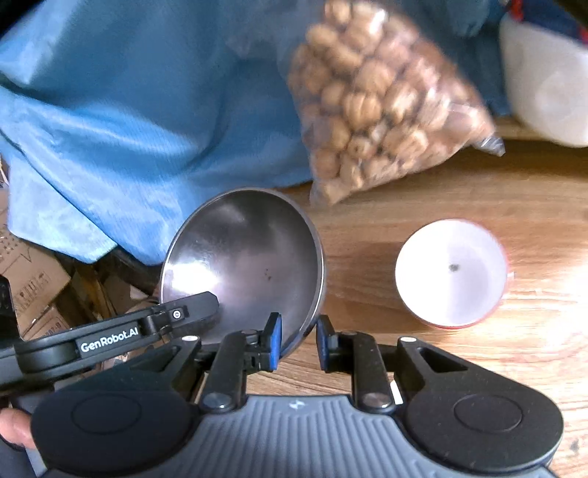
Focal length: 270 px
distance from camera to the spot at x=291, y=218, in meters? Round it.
0.16 m
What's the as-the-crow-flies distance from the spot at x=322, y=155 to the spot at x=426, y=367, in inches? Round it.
7 in
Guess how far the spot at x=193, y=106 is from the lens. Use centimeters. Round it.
28 cm
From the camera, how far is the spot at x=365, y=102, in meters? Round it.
0.16 m
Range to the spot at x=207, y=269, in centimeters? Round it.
18 cm
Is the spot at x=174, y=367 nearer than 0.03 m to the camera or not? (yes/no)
No
